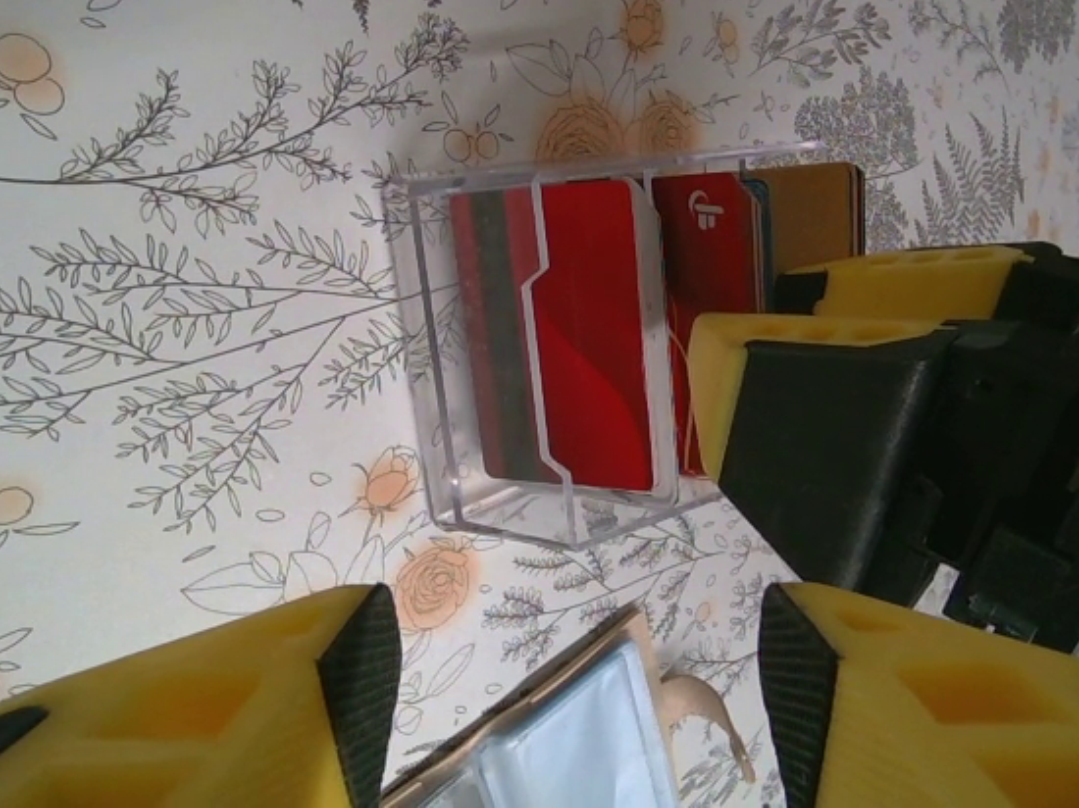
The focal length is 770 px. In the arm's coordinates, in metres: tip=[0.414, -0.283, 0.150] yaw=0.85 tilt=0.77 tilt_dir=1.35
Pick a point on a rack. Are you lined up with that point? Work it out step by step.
Rack: pixel (422, 359)
Going straight down, the gripper lands at: (240, 435)
Error right in the picture ≈ 0.051 m
Error up in the picture ≈ 0.014 m
Picture right, in the arm's axes = (cos(yaw), sin(yaw)) = (cos(0.85), sin(0.85)) = (0.660, 0.751)
Picture up, in the arm's axes = (-sin(yaw), cos(yaw)) = (-0.751, 0.660)
Move = error right · picture right + error up · picture up = 0.051 · (0.660, 0.751) + 0.014 · (-0.751, 0.660) = (0.023, 0.048) m
Goal = tip + move = (0.414, -0.283) + (0.023, 0.048) = (0.437, -0.235) m
Length of the move = √(0.023² + 0.048²) = 0.053 m
Lined up (within 0.02 m)? 0.053 ≥ 0.02, so no
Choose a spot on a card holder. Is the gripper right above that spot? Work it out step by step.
Card holder: pixel (558, 759)
Going straight down, the gripper lands at: (240, 435)
Error right in the picture ≈ 0.100 m
Error up in the picture ≈ -0.135 m
Picture right, in the arm's axes = (cos(yaw), sin(yaw)) = (cos(0.85), sin(0.85)) = (0.660, 0.751)
Picture up, in the arm's axes = (-sin(yaw), cos(yaw)) = (-0.751, 0.660)
Move = error right · picture right + error up · picture up = 0.100 · (0.660, 0.751) + (-0.135) · (-0.751, 0.660) = (0.167, -0.014) m
Goal = tip + move = (0.414, -0.283) + (0.167, -0.014) = (0.581, -0.297) m
Length of the move = √(0.167² + (-0.014)²) = 0.168 m
Lined up (within 0.02 m)? 0.168 ≥ 0.02, so no
